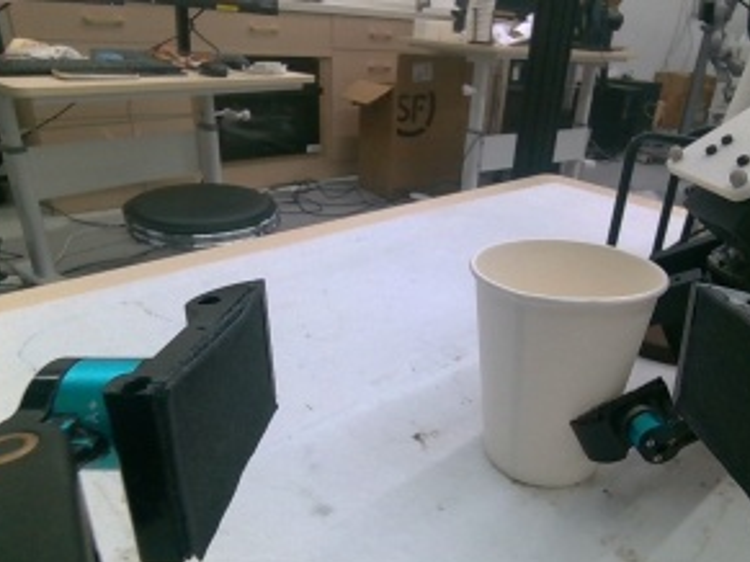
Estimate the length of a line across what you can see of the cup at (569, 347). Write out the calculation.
Real size ~ 10.5 cm
Edges: (569, 241), (569, 483)
Size in the image = 483 - 241 = 242 px
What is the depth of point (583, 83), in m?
2.758
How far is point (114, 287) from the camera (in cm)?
38.1
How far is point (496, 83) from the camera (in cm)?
240.8
